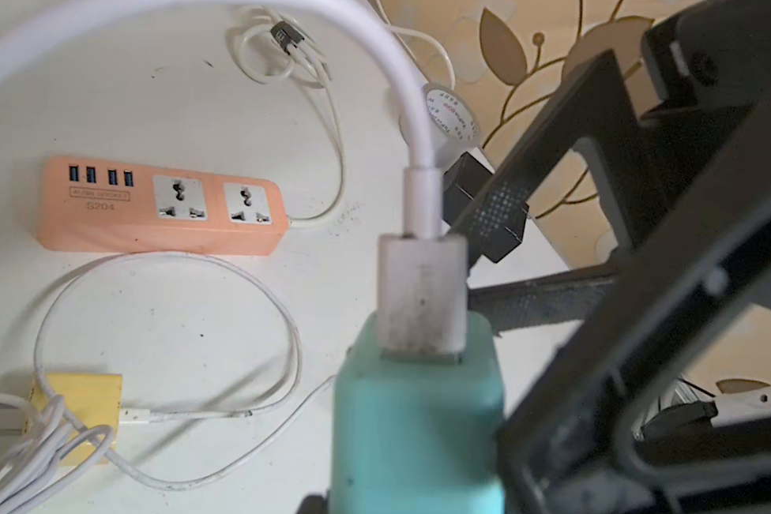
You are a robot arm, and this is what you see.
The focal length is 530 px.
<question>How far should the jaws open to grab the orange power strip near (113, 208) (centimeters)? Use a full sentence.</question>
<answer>In reality, the orange power strip near (113, 208) is 5.4 cm wide.</answer>
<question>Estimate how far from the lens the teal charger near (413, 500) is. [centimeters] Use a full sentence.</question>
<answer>Seen from the camera, the teal charger near (413, 500) lies at a depth of 7.6 cm.</answer>
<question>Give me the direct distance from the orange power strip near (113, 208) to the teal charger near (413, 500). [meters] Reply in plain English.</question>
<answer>Straight-line distance, the orange power strip near (113, 208) to the teal charger near (413, 500): 0.326 m.</answer>
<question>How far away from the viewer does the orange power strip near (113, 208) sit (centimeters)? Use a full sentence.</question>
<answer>The z-distance from the camera to the orange power strip near (113, 208) is 33.6 cm.</answer>
